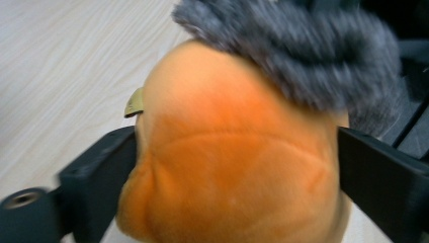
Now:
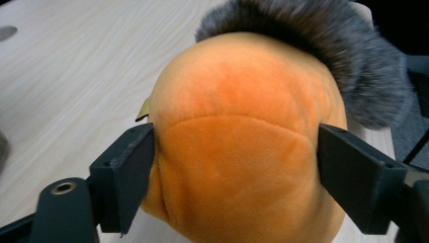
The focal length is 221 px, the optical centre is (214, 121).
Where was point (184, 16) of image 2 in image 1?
[163, 11]
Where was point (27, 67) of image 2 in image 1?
out of view
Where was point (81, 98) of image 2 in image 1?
[53, 106]
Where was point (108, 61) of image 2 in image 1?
[82, 63]
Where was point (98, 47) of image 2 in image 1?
[71, 48]
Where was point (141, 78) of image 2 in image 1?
[117, 81]
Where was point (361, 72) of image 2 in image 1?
moved
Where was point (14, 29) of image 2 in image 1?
out of view
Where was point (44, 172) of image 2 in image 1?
[11, 190]
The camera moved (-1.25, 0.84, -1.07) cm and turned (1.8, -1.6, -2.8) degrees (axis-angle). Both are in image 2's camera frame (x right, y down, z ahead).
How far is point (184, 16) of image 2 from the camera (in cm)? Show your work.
Same point in image 1: (163, 11)
Lens distortion: small
Corrected for the turn = (163, 11) rotated by (-1.8, 1.6, 2.8) degrees = (175, 18)
Parallax in x = 175 - 184 = -9 px, too small to triangulate
Depth ~ 34.0 cm
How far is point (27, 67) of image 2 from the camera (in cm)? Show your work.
Same point in image 1: out of view, so can't triangulate
Depth ~ 27.4 cm
